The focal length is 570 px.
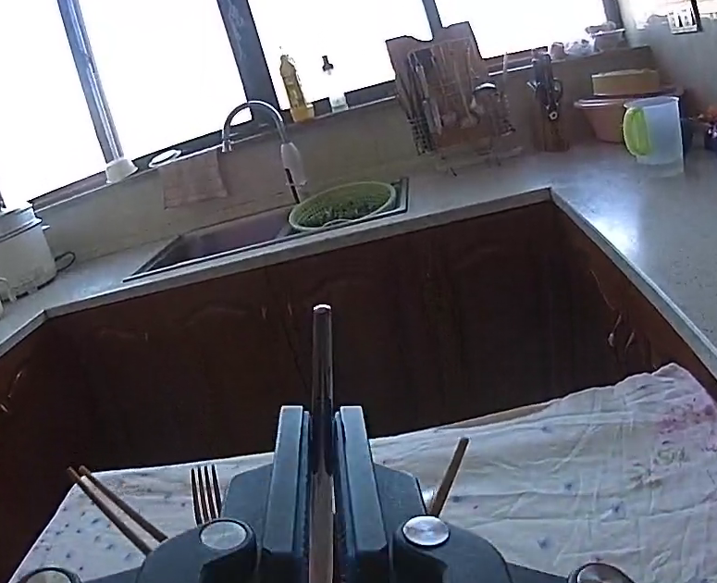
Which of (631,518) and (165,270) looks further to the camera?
(165,270)

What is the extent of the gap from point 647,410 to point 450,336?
88.7 cm

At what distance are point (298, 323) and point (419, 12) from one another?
1167mm

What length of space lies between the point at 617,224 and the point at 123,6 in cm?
193.0

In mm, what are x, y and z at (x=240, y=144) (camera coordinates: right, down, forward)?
(-389, -487, 1823)

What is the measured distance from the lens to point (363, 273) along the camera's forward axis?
1.376 metres

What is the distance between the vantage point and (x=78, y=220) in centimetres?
200.9

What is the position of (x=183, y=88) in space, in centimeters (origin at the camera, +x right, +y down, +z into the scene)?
(-65.1, -76.6, 198.2)

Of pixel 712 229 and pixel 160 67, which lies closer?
pixel 712 229

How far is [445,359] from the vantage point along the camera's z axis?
1.443 meters

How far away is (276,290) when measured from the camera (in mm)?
1412

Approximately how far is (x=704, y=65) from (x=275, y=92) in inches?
55.77

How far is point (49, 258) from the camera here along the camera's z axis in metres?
1.860

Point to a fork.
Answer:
(205, 493)

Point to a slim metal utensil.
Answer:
(321, 530)

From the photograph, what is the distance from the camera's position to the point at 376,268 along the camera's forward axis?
4.492 ft

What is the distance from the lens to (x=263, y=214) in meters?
1.817

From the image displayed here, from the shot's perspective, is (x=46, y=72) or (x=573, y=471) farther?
(x=46, y=72)

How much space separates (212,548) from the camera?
0.074 m
